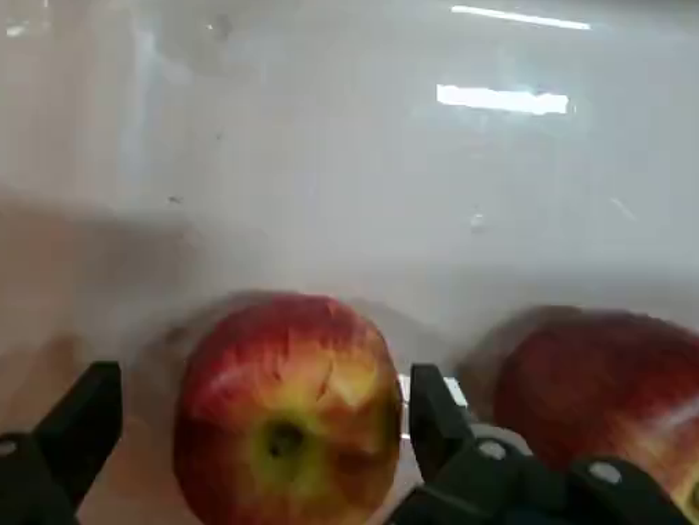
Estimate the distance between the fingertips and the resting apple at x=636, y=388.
9.7 centimeters

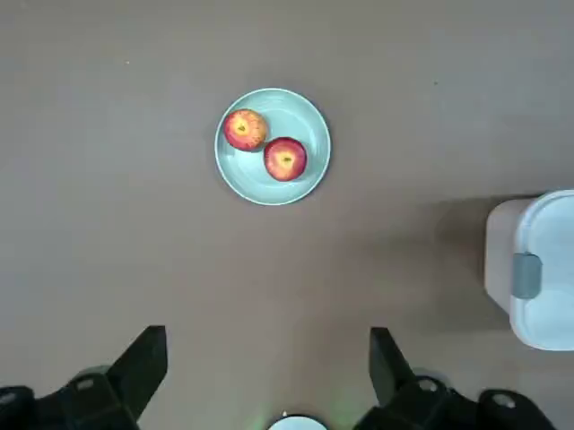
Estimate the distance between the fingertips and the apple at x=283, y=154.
43.5 centimeters

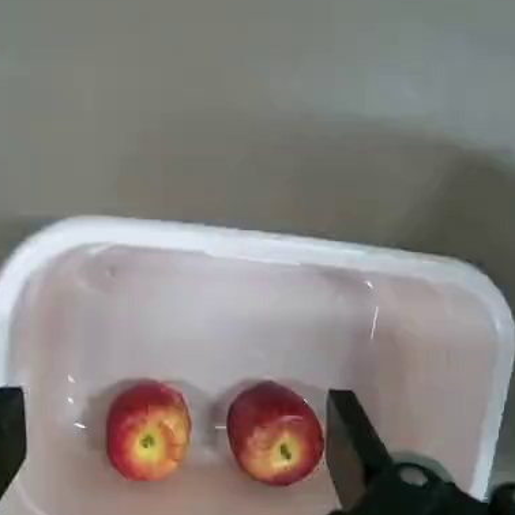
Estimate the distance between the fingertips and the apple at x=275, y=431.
27.1 centimeters

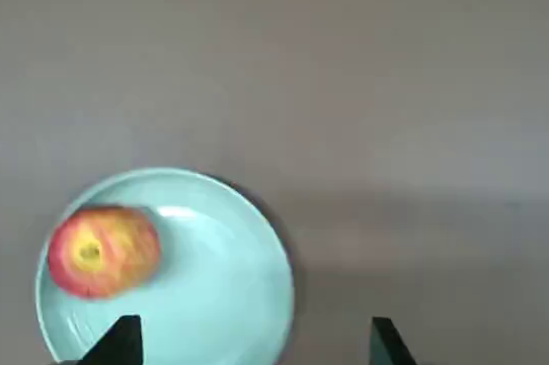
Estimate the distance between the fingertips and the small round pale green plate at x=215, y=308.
18.0 centimeters

